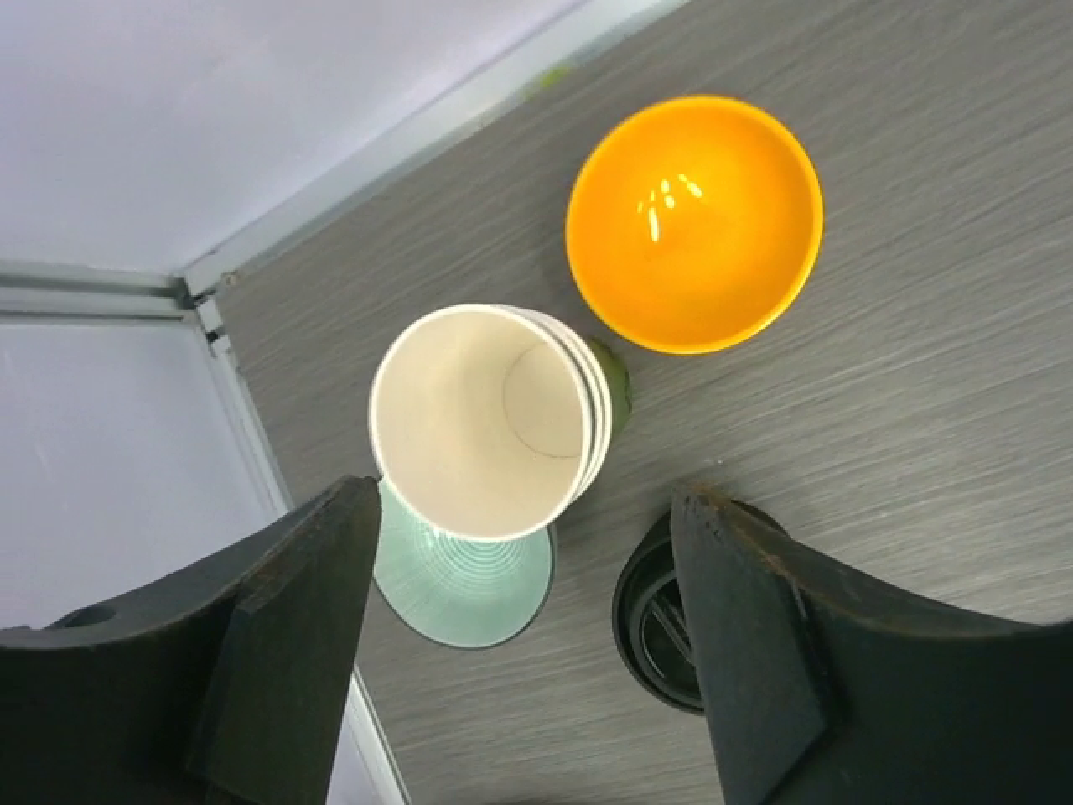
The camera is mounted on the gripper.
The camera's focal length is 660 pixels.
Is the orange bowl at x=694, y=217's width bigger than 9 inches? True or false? false
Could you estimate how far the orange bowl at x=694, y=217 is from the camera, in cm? 32.4 centimetres
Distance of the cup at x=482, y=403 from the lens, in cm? 30.6 centimetres
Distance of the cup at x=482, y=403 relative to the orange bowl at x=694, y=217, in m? 0.139 metres
